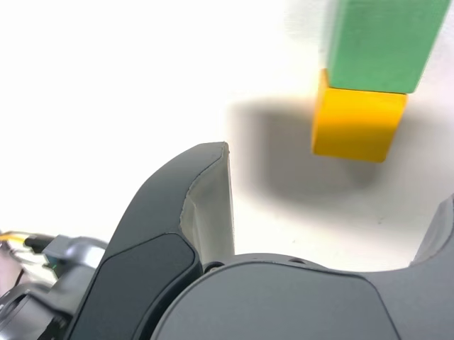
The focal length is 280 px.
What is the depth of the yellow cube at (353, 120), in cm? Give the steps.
Actual size: about 3.9 cm
Endpoints: (342, 158), (363, 91)
Size in the image = sqrt((363 - 342)^2 + (158 - 91)^2) = 70 px
Distance from the camera = focal length * actual size / size in the image = 280 * 3.9 / 70 = 15.6 cm
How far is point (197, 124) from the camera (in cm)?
21.7
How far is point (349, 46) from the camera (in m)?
0.13
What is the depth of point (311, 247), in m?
0.26
